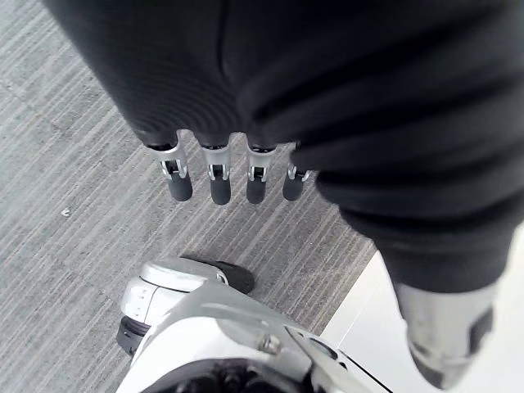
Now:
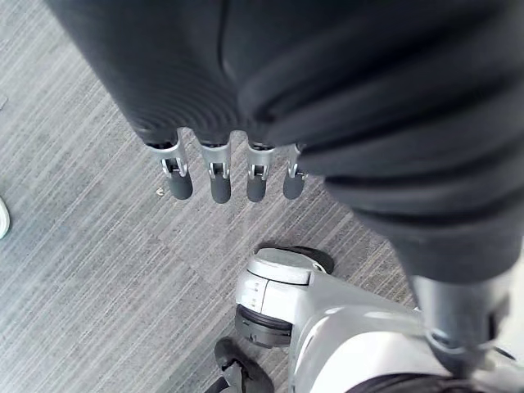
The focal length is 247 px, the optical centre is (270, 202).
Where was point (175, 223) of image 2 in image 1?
[83, 245]
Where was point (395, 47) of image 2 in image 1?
on the gripper
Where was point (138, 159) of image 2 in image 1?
[42, 179]
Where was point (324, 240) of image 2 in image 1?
[246, 250]
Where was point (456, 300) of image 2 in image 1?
moved
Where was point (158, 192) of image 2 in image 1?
[63, 213]
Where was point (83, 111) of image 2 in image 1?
out of view
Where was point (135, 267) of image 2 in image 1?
[36, 298]
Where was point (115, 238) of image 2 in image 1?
[13, 267]
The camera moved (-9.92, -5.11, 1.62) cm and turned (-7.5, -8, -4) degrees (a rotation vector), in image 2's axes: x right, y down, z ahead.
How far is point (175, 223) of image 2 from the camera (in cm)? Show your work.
Match in image 1: (83, 245)
Lens distortion: small
Without the rotation = (83, 245) rotated by (7.5, 8, 4) degrees = (133, 199)
Disparity in x = 133 − 175 = -42 px
Pixels from centre = 133 − 270 = -137 px
Depth = (focal length × move right − pixels from centre × move ahead) ÷ disparity = (247 × (-9.92) − (-137) × 1.62) ÷ (-42) = (-2450.24 − (-221.94)) ÷ (-42) = -2228.3 ÷ (-42) = 53.1 cm
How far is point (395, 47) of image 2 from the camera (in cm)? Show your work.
Match in image 1: it moves with the camera, so can't triangulate
Depth ≈ 4.9 cm
